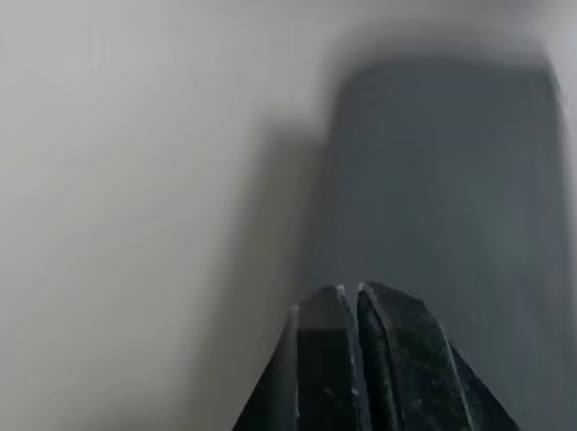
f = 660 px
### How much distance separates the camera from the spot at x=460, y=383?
2.7 in

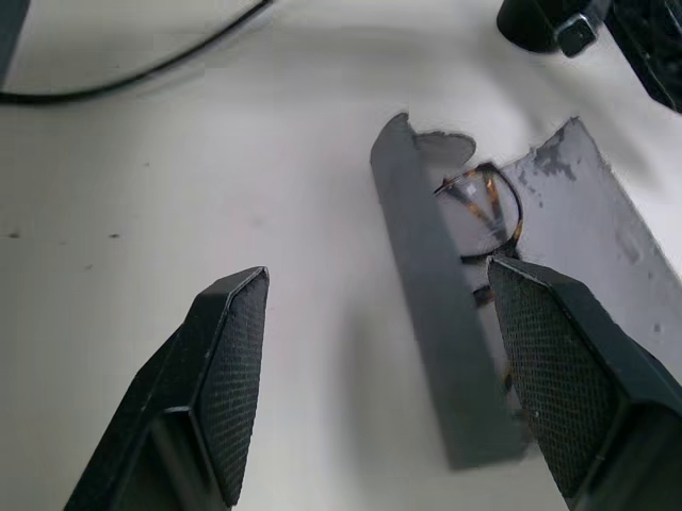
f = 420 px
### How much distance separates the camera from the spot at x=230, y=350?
2.8 in

